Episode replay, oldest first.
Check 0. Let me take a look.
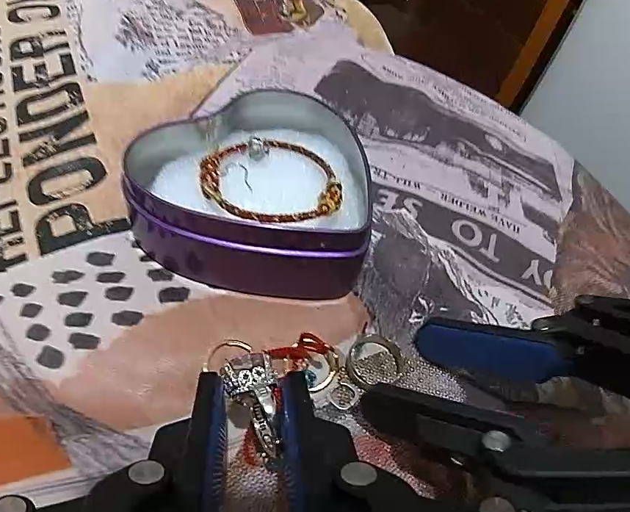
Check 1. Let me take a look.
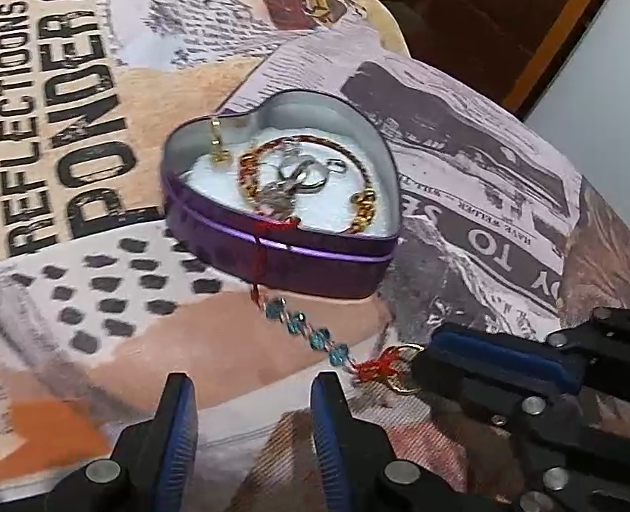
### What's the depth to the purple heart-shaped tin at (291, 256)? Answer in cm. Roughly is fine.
about 16 cm

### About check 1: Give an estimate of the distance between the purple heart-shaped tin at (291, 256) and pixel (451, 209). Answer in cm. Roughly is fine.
about 11 cm

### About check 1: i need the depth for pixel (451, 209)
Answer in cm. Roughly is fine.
about 23 cm

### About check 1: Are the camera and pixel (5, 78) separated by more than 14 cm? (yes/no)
yes

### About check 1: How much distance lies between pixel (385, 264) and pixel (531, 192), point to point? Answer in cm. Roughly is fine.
about 15 cm

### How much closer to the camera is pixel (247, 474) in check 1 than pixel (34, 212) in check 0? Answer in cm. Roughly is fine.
5 cm

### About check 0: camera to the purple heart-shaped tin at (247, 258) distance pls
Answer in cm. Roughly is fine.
about 16 cm

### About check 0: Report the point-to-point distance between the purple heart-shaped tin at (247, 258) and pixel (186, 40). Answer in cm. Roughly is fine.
about 22 cm

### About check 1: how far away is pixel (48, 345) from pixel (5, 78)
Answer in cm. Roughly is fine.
about 17 cm

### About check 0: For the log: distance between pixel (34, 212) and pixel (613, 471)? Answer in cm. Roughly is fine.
about 23 cm

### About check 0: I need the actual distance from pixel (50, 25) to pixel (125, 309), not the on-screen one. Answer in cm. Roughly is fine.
about 24 cm

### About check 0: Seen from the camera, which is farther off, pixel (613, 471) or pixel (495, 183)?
pixel (495, 183)

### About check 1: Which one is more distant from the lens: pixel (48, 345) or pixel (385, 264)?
pixel (385, 264)

